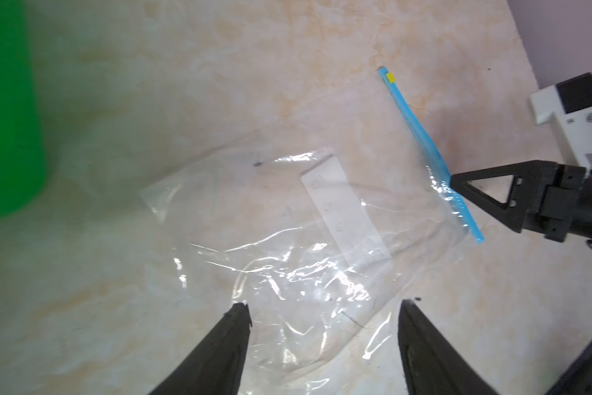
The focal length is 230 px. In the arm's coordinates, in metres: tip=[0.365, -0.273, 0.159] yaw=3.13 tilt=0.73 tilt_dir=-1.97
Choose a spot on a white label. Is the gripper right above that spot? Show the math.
White label: at (348, 222)
Going straight down, the gripper lands at: (272, 269)
Offset right in the picture ≈ 0.087 m
Offset up in the picture ≈ 0.046 m
Picture right, in the arm's axes = (cos(yaw), sin(yaw)) = (cos(3.13), sin(3.13)) = (-1.000, 0.012)
Picture up, in the arm's axes = (-sin(yaw), cos(yaw)) = (-0.012, -1.000)
Move = offset right · picture right + offset up · picture up = 0.087 · (-1.000, 0.012) + 0.046 · (-0.012, -1.000) = (-0.088, -0.045) m
New position = tip + move = (0.365, -0.273) + (-0.088, -0.045) = (0.277, -0.318) m
Length of the move = √((-0.088)² + (-0.045)²) = 0.099 m
Lined up (within 0.02 m)? 0.099 ≥ 0.02, so no
